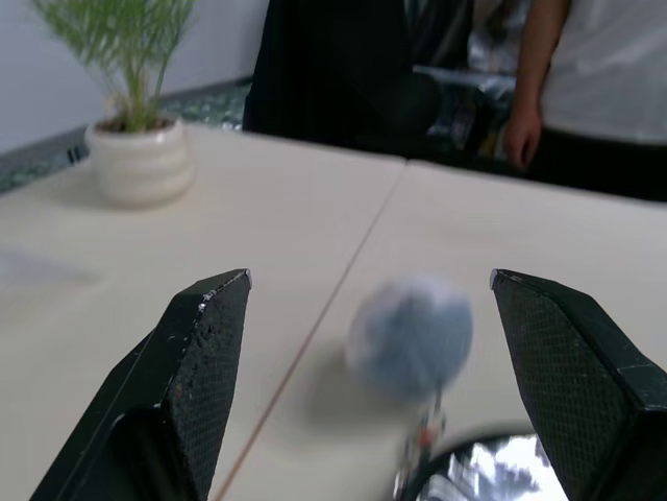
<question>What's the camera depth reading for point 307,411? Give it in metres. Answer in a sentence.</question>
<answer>From the viewpoint of this photo, point 307,411 is 0.237 metres away.</answer>
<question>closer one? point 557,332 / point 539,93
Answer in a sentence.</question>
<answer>In the depth comparison of point 557,332 and point 539,93, the closer one is point 557,332.</answer>
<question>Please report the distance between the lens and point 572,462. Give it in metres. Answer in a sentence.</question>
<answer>From the viewpoint of this photo, point 572,462 is 0.069 metres away.</answer>
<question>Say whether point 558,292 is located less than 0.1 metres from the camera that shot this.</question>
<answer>Yes</answer>
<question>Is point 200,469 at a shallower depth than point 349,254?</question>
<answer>Yes</answer>
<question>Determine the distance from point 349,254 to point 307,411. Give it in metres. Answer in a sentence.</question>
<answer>Taking depth into account, point 349,254 and point 307,411 are 0.171 metres apart.</answer>
